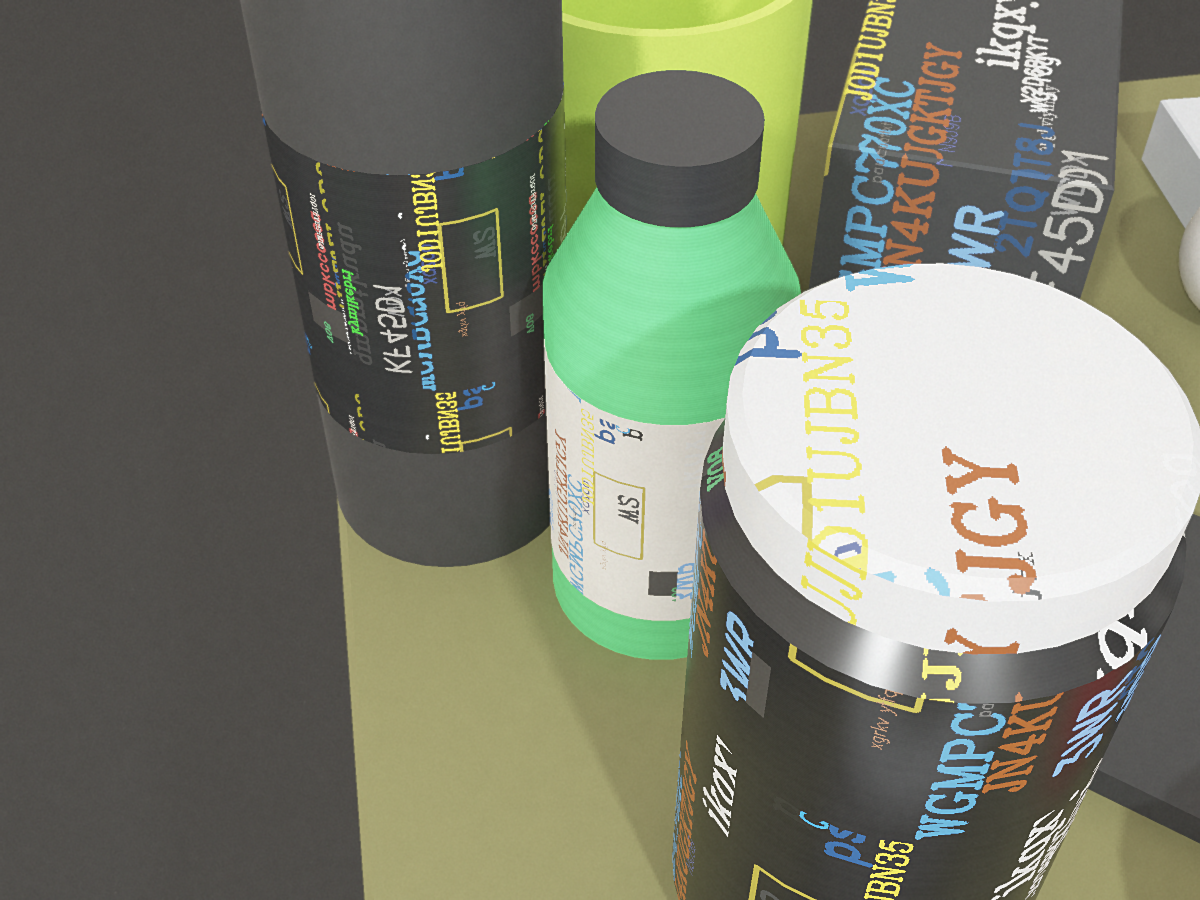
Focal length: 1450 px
Operator: At what distance from the camera does the bottle at 651,347 appear?
a. 26.6 centimeters
b. 15.8 centimeters
c. 44.9 centimeters
d. 9.4 centimeters
Robot: a
Operator: How far off is pixel 1156,754 from whoever took this picture?
a. 166.8 centimeters
b. 54.0 centimeters
c. 30.7 centimeters
d. 94.8 centimeters
Robot: c
Operator: How far is the box at 974,139 from me, looking through this camera?
a. 60.1 centimeters
b. 34.8 centimeters
c. 11.7 centimeters
d. 20.1 centimeters
Robot: b
Operator: Which has the larger depth value, the jar at 922,587 or pixel 243,64?
a. the jar at 922,587
b. pixel 243,64
Robot: b
Operator: I'm trying to figure out if pixel 48,763 or pixel 60,219 is closer to the camera. Which?
a. pixel 48,763
b. pixel 60,219
Robot: a
Operator: Work out how far pixel 979,487 is from the camera's viewpoint.
a. 10.8 centimeters
b. 18.7 centimeters
Robot: b
Operator: How long would a straight line from the jar at 922,587 to the bottle at 651,347 be?
a. 17.2 centimeters
b. 10.0 centimeters
Robot: b
